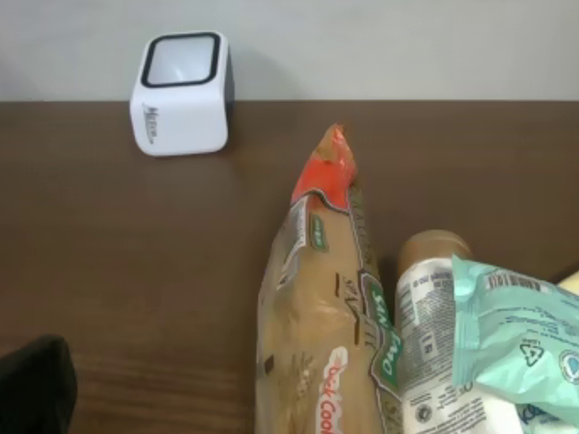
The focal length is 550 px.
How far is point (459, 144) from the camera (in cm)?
52.9
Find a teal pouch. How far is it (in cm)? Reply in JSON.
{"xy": [546, 353], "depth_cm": 22.0}
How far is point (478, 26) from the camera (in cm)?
58.1
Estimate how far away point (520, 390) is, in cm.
21.5
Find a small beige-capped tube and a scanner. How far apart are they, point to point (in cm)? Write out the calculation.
Small beige-capped tube: at (432, 292), depth ≈ 28.1 cm
Scanner: at (179, 92), depth ≈ 51.8 cm
Offset in the image plane ≈ 24.0 cm
Depth offset = 51.8 - 28.1 = 23.7 cm
Distance = sqrt(offset in the image plane^2 + depth offset^2) = sqrt(24.0^2 + 23.7^2) = 33.7 cm
